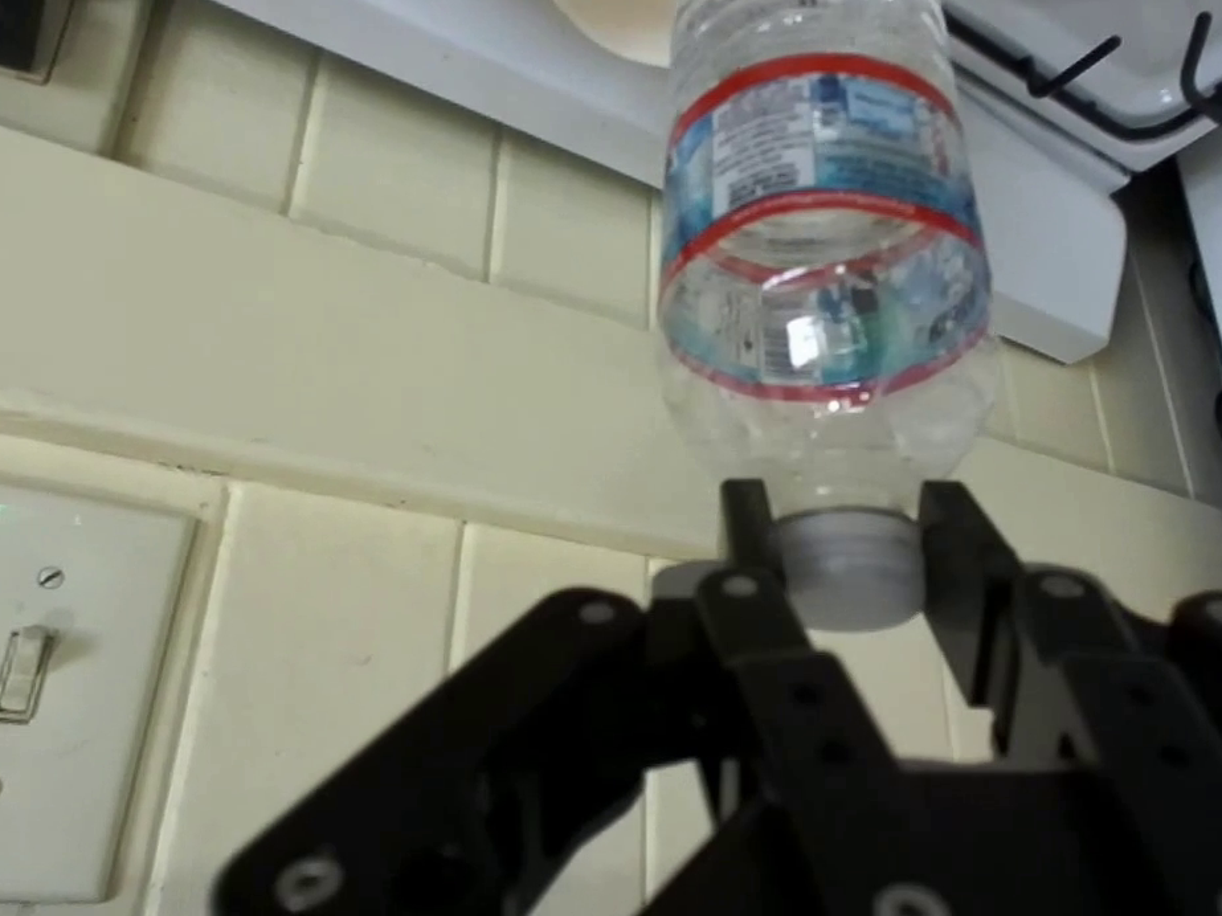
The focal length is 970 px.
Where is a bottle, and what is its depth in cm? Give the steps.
Position in the image: (829, 348)
Edges: (661, 296), (988, 296)
Size in pixels = 988 - 661 = 327 px
Physical size: about 6.3 cm
Depth = focal length * physical size / size in pixels = 970 * 6.3 / 327 = 18.7 cm
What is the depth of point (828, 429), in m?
0.177
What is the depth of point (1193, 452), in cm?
66.5
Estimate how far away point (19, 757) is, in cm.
27.3
